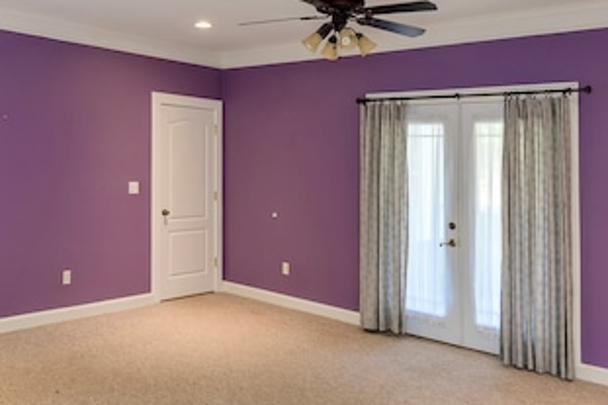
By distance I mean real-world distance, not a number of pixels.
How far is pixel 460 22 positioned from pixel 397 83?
741 mm

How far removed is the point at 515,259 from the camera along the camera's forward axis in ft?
17.2

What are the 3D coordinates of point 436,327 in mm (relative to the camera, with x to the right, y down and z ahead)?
(1133, 1107, 5855)

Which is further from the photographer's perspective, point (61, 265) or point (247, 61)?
point (247, 61)

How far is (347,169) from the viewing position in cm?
634

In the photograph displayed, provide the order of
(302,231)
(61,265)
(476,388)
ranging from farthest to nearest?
(302,231) → (61,265) → (476,388)

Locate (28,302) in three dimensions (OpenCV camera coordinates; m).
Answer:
(-2.51, 0.91, 5.43)

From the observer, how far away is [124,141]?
20.5 feet

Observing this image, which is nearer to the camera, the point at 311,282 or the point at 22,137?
the point at 22,137

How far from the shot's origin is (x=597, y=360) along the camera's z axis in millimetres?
5087

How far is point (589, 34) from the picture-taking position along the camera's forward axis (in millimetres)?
5078

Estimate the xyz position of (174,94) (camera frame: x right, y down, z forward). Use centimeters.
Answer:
(-143, -118, 676)

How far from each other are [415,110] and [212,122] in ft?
8.12

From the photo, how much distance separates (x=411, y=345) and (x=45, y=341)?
10.3ft

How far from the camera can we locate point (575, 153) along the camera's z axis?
5094mm

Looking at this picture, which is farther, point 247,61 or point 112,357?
point 247,61

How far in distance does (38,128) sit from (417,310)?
3822 millimetres

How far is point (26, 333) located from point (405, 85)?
4073 millimetres

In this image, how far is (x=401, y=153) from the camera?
229 inches

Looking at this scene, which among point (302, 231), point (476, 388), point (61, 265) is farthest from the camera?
point (302, 231)

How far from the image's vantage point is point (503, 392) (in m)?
4.68

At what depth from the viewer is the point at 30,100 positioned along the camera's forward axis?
5.36 metres

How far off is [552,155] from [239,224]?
11.2ft
